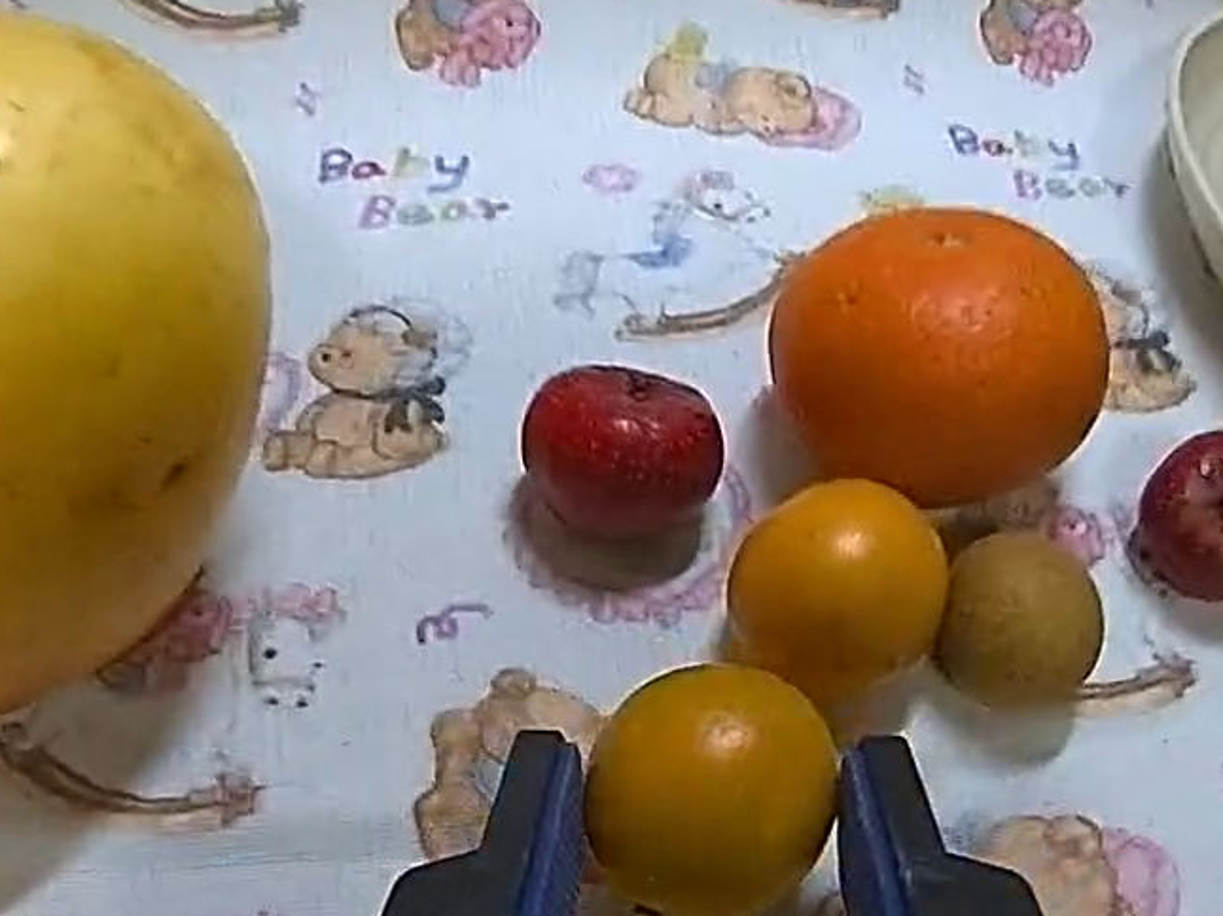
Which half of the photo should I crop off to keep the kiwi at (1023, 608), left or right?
left

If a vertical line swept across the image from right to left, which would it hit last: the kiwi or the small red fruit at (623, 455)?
the small red fruit

